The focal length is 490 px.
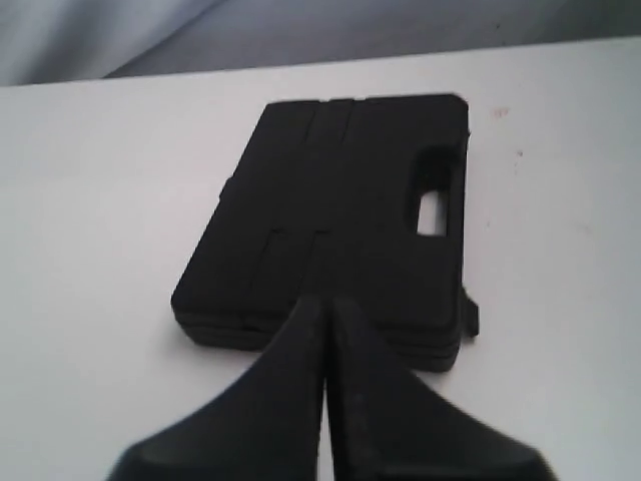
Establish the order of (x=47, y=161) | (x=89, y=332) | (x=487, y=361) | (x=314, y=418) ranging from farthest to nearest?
(x=47, y=161) → (x=89, y=332) → (x=487, y=361) → (x=314, y=418)

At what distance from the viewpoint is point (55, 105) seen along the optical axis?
73.3 cm

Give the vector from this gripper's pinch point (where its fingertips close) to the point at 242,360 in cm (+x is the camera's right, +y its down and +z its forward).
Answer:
(-6.2, 7.7, 27.3)

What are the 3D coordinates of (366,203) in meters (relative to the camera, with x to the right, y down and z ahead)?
(0.039, -0.014, 0.409)

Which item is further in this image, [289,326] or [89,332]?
[89,332]

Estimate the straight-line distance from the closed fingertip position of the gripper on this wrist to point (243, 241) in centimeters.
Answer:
29.3

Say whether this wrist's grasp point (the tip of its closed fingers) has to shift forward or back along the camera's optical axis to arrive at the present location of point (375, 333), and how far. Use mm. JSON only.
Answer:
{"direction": "back", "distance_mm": 25}

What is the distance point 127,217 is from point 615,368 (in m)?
0.465

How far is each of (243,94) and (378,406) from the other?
0.633m

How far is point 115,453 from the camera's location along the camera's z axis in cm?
36.1

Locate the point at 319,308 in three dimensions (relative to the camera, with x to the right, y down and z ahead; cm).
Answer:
(0.0, 1.9, 10.9)

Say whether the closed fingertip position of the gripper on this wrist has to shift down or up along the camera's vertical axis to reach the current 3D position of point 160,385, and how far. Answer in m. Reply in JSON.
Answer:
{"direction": "down", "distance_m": 0.096}

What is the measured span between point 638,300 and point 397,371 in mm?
369

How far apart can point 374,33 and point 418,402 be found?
2.967ft

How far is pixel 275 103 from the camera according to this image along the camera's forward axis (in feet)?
1.740

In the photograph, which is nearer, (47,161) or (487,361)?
(487,361)

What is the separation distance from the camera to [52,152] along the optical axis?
2.125 feet

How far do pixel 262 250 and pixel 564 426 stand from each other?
0.795ft

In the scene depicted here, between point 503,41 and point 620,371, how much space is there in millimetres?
687

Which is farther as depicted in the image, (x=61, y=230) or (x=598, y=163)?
(x=61, y=230)

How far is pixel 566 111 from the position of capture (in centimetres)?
52.5

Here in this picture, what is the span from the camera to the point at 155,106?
68.1 cm

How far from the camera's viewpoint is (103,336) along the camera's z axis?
433mm

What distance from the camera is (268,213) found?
42.2 centimetres

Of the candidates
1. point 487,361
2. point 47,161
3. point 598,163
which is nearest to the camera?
point 487,361

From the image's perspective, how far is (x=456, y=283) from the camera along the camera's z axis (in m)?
0.345

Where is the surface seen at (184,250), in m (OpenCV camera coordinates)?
(-0.133, 0.029, 0.489)
